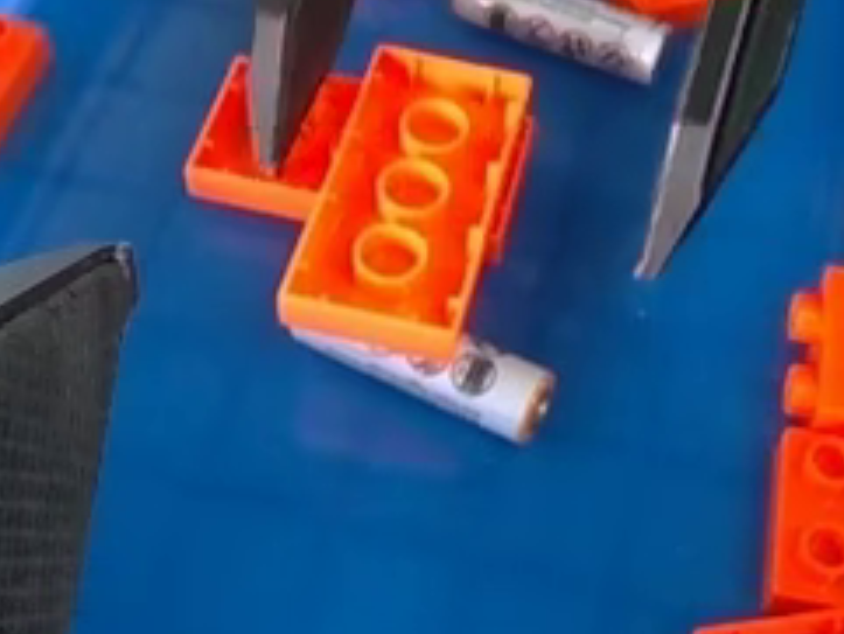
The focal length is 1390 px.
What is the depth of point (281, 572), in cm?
22.0
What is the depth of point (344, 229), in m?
0.234
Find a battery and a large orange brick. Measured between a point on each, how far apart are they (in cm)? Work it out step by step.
Battery: pixel (422, 380), depth ~ 23.1 cm
Large orange brick: pixel (411, 194), depth ~ 24.1 cm
Difference across the image ~ 3.1 cm
Depth difference = 24.1 - 23.1 = 1.0 cm
Total distance = sqrt(difference across the image**2 + depth difference**2) = sqrt(3.1**2 + 1.0**2) = 3.3 cm
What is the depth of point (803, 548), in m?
0.212
